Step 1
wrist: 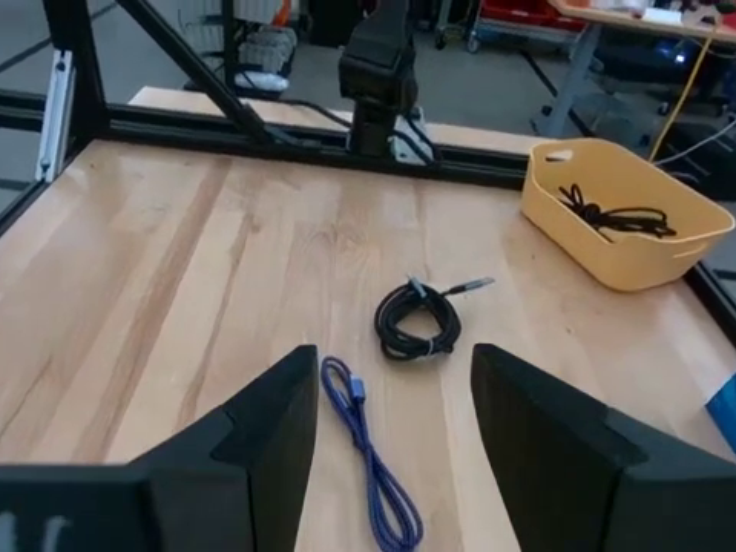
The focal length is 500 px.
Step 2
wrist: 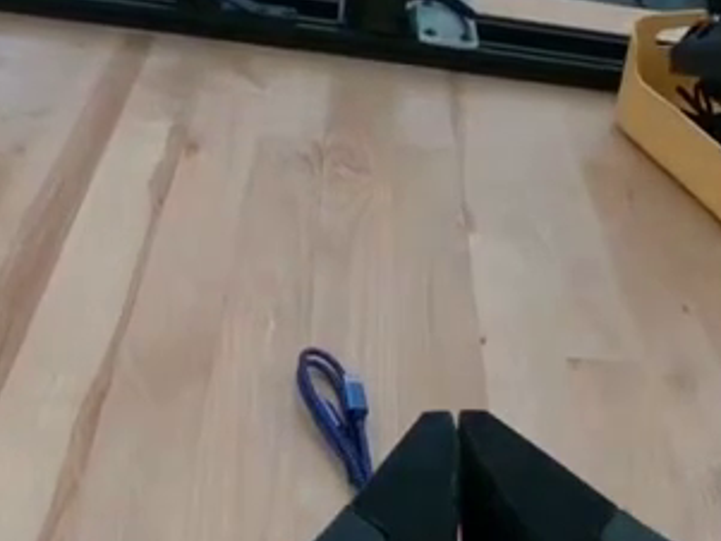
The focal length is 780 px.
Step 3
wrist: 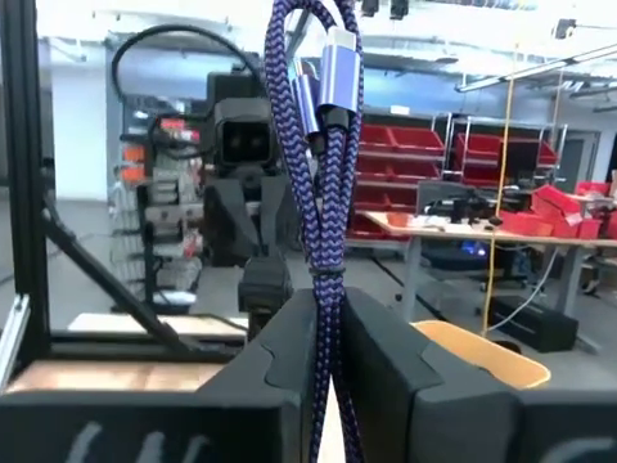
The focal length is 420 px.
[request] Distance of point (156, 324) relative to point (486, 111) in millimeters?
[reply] I'd say 5286 millimetres.
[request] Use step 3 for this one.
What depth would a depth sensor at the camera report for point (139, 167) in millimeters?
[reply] Close to 2468 millimetres.
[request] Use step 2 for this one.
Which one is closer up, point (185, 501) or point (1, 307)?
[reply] The closer one is point (185, 501).
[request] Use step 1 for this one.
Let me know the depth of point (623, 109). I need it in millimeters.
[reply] Point (623, 109) sits about 3311 millimetres away.
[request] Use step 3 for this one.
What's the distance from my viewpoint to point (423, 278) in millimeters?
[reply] The depth is 3665 millimetres.
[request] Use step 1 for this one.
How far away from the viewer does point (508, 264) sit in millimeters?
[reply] That's 531 millimetres.
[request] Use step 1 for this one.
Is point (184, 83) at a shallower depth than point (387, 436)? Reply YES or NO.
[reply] NO
